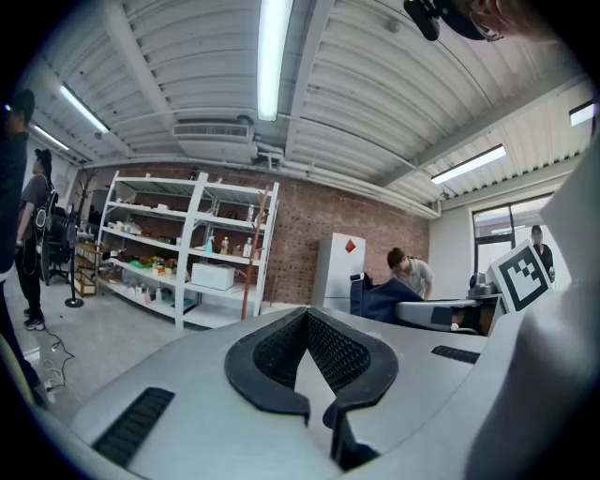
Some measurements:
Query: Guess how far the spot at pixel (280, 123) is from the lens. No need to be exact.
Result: ~5 feet.
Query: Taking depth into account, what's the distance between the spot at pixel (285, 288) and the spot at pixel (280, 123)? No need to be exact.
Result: ~8 feet.
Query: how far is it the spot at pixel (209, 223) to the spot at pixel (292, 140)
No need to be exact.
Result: ~6 feet.
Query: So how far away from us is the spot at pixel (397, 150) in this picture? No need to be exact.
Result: ~6 feet.
